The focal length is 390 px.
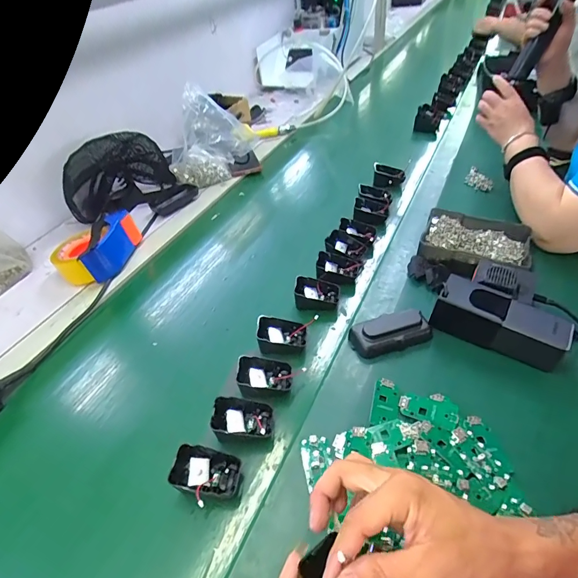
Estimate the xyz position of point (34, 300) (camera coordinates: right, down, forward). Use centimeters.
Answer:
(-44.3, 1.9, 67.2)

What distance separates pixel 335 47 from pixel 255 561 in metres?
1.43

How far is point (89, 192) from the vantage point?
839 mm

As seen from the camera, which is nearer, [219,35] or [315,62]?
[219,35]

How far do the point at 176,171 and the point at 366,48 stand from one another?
143.6cm

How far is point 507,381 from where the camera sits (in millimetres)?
488

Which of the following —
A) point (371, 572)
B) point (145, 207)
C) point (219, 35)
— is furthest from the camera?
point (219, 35)

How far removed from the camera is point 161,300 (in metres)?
0.64

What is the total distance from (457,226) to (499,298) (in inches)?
8.00

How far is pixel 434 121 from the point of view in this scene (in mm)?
1112

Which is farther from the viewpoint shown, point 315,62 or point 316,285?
point 315,62

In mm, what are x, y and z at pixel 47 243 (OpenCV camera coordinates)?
(-509, -97, 816)

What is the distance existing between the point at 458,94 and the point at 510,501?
1326 millimetres

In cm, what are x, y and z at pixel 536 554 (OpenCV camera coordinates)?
(15.8, 17.0, 24.7)

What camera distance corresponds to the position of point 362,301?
59.9 centimetres

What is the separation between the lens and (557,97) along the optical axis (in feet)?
2.51

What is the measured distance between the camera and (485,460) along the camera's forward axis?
1.326 ft

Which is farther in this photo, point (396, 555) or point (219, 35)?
point (219, 35)

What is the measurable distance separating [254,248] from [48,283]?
382 mm

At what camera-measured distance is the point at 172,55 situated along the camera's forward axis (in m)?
1.19

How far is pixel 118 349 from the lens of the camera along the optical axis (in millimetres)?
564

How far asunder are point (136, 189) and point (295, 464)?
743mm

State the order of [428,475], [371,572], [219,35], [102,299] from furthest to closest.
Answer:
1. [219,35]
2. [102,299]
3. [428,475]
4. [371,572]
